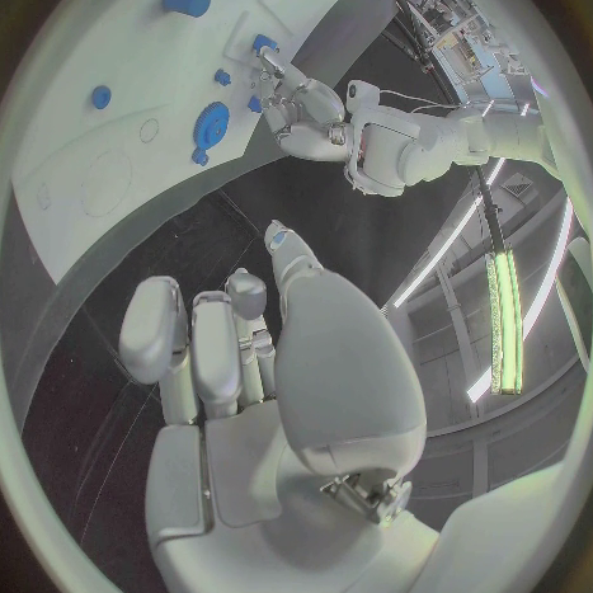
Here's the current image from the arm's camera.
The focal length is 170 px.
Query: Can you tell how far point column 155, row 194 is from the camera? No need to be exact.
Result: 180 millimeters
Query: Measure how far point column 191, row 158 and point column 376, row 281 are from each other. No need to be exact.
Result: 1255 millimeters
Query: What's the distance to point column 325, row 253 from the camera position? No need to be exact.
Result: 1102 millimeters
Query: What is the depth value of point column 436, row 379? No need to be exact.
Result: 2030 millimeters
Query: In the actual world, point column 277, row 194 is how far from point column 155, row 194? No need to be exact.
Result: 832 millimeters
